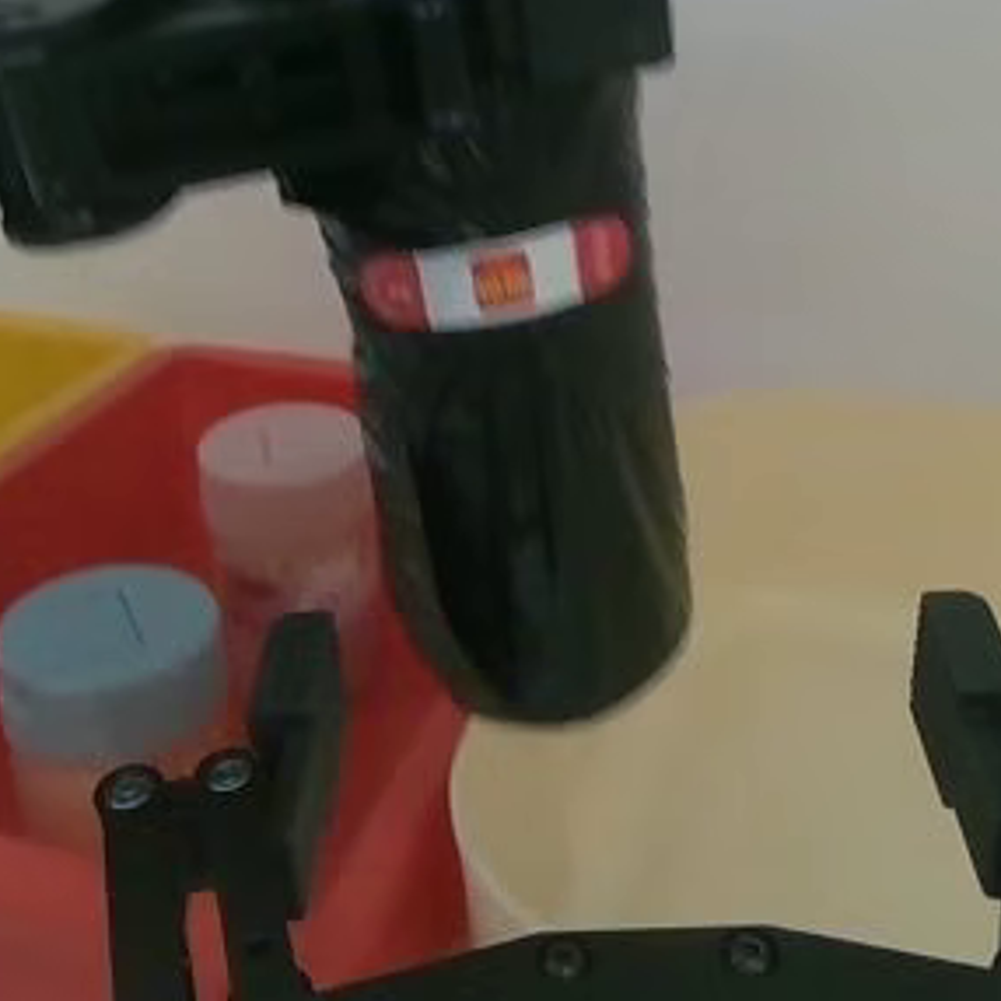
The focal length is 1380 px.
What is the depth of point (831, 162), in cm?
44.2
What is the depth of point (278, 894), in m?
0.138
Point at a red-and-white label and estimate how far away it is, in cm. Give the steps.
Pixel: (498, 281)
Opposite edges: (366, 302), (632, 257)
Size in pixels = √((632 - 366)² + (302 - 257)²) = 270 px
Physical size ≈ 3.3 cm
Depth = focal length × physical size / size in pixels = 1380 × 3.3 / 270 = 16.9 cm
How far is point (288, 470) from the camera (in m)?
0.385
